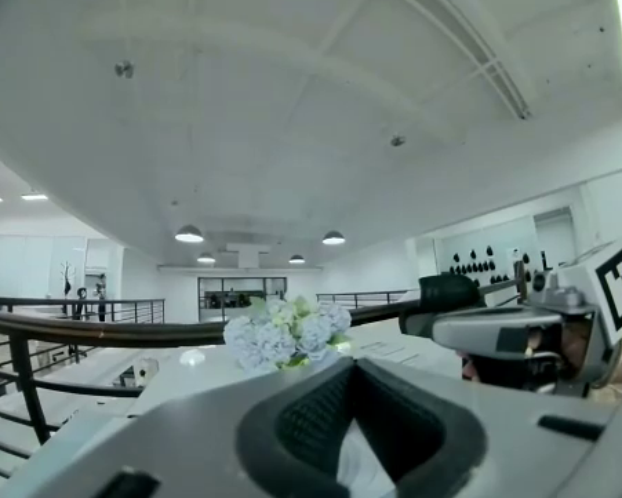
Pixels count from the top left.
| proximity winner the spot at pixel (x=345, y=84) vs the spot at pixel (x=465, y=217) | spot at pixel (x=345, y=84) |
| dist the spot at pixel (x=345, y=84) to the spot at pixel (x=493, y=182) (cm) | 266 |
| farther from camera (the spot at pixel (x=421, y=72) vs the spot at pixel (x=276, y=254)) | spot at pixel (x=276, y=254) |
| greater camera distance (the spot at pixel (x=243, y=329), the spot at pixel (x=493, y=182)) | spot at pixel (x=493, y=182) |
| the spot at pixel (x=196, y=157) camera distance (cm) | 347 |
| the spot at pixel (x=276, y=254) to the spot at pixel (x=421, y=72) dist (cm) | 558 |
